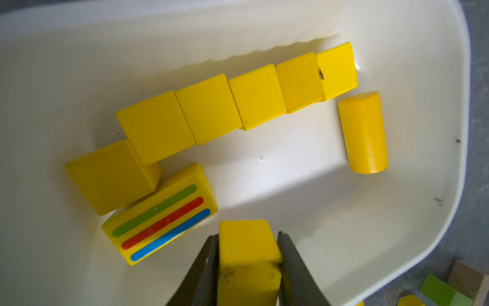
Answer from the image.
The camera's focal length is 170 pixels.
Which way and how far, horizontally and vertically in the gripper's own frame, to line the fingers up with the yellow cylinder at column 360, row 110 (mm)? right 91, up 52
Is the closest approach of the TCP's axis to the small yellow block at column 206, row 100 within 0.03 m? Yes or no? no
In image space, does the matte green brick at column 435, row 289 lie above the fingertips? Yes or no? no
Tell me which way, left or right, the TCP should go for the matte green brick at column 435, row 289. right
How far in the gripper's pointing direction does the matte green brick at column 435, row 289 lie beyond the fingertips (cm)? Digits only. 6.4
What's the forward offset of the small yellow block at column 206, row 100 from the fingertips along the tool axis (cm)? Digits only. 3.6
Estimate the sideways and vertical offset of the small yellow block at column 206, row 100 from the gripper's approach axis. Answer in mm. left 23, up 67
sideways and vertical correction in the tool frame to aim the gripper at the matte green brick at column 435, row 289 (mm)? right 259, down 180
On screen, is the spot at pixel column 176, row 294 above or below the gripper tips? below
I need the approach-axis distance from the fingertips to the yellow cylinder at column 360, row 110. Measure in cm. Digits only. 7.2
